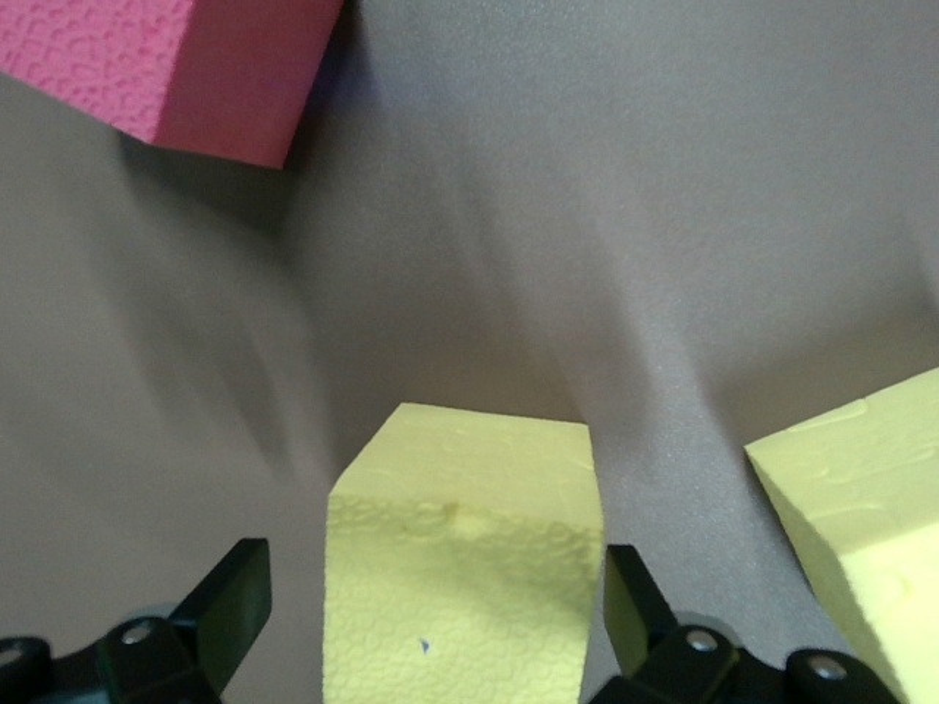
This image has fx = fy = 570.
Query: Looking down from my wrist, is the pink block off to my left?
Result: Yep
Query: Is the yellow foam cube near 464,524 less than 4 centimeters from where the fingers end?
Result: Nope
Query: Estimate how far from the lens the pink block is.
Result: It's 12.0 centimeters away.
